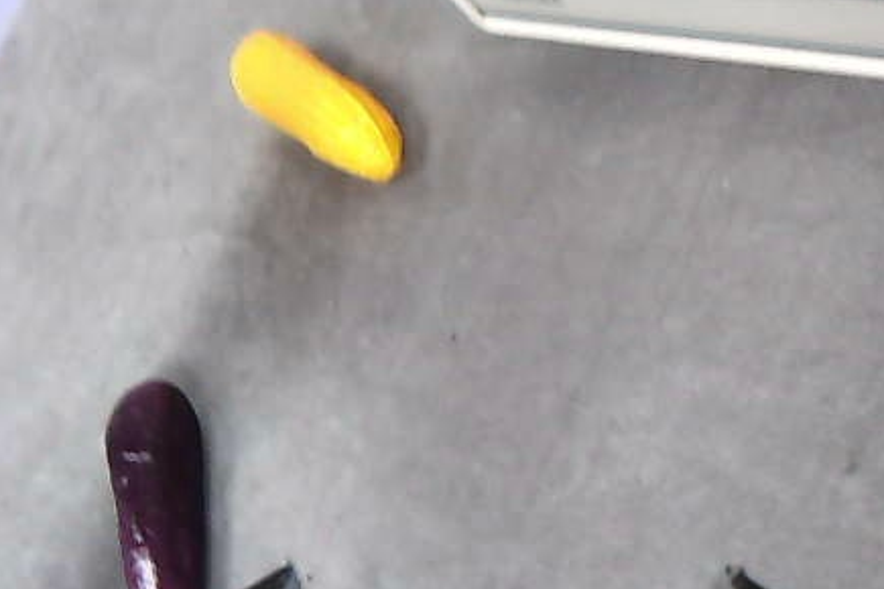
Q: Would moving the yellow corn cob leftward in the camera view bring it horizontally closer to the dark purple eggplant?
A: yes
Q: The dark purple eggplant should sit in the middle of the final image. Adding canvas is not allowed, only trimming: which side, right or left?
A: right
